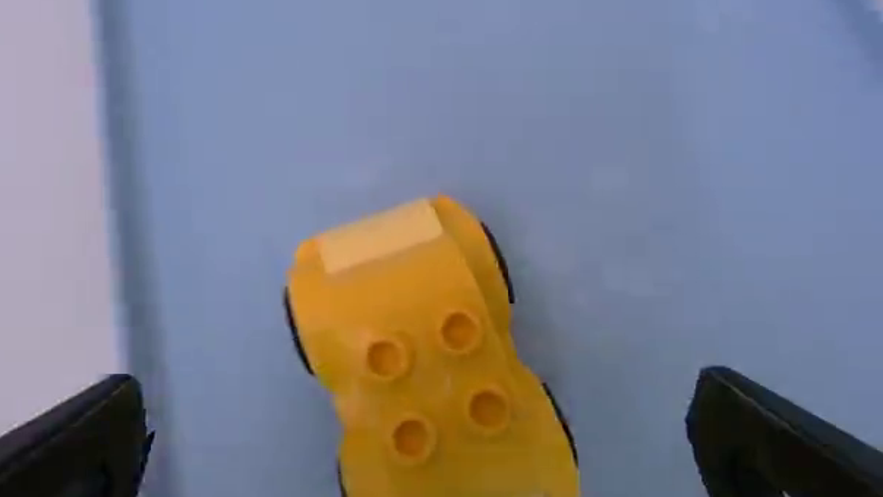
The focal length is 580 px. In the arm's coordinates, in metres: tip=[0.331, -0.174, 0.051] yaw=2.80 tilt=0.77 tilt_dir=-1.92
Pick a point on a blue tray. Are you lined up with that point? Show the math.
Blue tray: pixel (239, 113)
Spot straight below the gripper: (419, 399)
Gap right in the picture ≈ -0.063 m
Gap up in the picture ≈ 0.094 m
Picture right, in the arm's axes = (cos(yaw), sin(yaw)) = (cos(2.80), sin(2.80)) = (-0.942, 0.335)
Picture up, in the arm's axes = (-sin(yaw), cos(yaw)) = (-0.335, -0.942)
Move = gap right · picture right + gap up · picture up = -0.063 · (-0.942, 0.335) + 0.094 · (-0.335, -0.942) = (0.028, -0.110) m
Goal = tip + move = (0.331, -0.174) + (0.028, -0.110) = (0.359, -0.284) m
Length of the move = √(0.028² + (-0.110)²) = 0.114 m
Lined up (within 0.02 m)? 0.114 ≥ 0.02, so no
